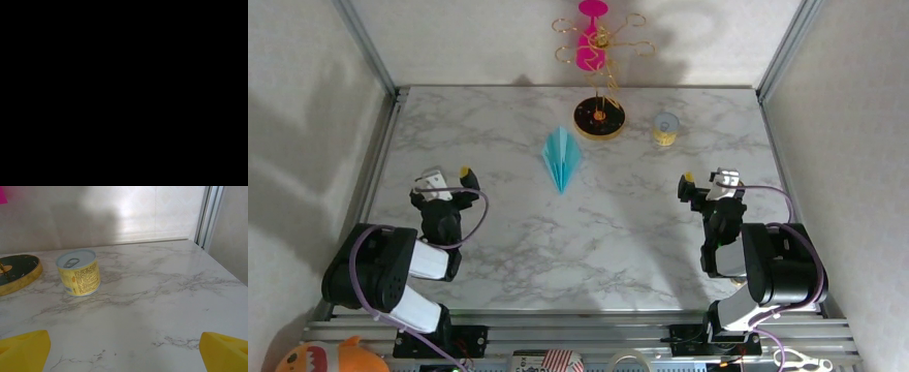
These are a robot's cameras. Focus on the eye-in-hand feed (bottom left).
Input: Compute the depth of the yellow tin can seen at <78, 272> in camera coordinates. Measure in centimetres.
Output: approximately 25.7 cm
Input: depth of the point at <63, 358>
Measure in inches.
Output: approximately 7.5 in
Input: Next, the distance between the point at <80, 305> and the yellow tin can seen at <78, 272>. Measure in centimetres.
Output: approximately 5.8 cm
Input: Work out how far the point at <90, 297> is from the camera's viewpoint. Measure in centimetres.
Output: approximately 28.3 cm
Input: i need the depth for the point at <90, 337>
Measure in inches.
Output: approximately 8.4 in
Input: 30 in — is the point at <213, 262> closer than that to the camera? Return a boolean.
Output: true
